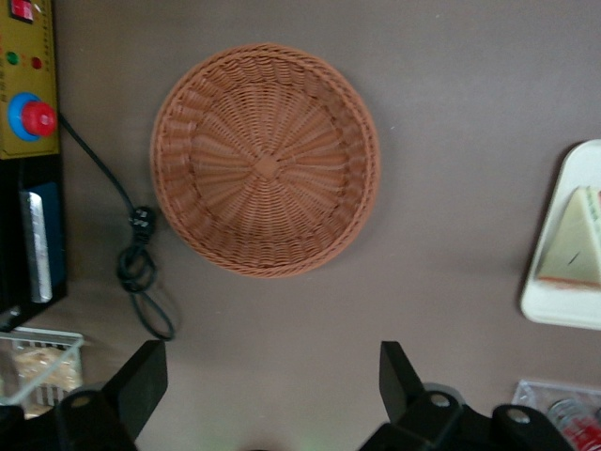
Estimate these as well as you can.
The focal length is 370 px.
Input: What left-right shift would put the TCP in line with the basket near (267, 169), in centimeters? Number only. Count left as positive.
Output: 3.5
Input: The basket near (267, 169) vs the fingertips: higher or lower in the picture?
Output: higher
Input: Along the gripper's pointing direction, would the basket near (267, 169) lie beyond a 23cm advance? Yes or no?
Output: yes
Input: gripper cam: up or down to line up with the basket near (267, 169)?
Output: up
